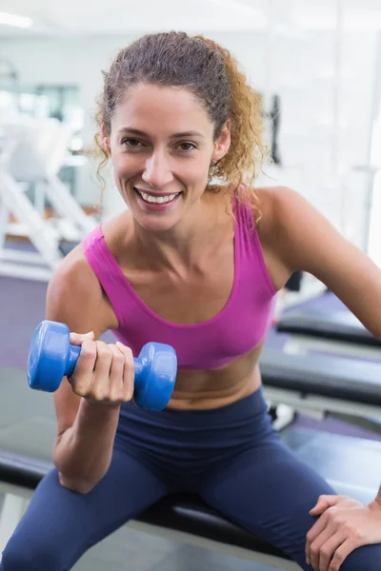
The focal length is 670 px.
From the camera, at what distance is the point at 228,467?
1167 mm

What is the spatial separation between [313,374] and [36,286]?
10.3 feet

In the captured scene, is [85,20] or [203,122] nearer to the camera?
[203,122]

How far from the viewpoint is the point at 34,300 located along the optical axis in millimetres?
4301

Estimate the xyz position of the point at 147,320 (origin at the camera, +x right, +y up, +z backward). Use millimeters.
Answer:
(-71, -57, -1104)

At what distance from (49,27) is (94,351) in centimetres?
726

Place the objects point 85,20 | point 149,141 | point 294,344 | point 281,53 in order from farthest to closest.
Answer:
point 85,20 > point 281,53 > point 294,344 > point 149,141

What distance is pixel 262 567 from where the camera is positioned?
1.62 m

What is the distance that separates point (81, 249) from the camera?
1.12m

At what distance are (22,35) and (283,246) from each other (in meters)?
8.11

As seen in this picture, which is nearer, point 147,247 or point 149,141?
point 149,141

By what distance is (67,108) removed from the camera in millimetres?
8445

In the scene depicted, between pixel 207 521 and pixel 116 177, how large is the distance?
23.4 inches

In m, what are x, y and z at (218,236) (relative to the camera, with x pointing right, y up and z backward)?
(0.05, 0.08, -1.15)

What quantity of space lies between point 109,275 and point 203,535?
47 centimetres

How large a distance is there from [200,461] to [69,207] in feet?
12.9

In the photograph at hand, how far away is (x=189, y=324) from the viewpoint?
110 cm

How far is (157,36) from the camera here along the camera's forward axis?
100 cm

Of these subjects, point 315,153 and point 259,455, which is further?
point 315,153

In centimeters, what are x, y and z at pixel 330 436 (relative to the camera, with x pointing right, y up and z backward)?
(36, -39, -176)

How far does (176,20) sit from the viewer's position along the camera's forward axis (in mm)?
6453

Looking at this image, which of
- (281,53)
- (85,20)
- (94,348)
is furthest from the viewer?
(85,20)

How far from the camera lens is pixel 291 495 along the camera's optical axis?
3.53 feet
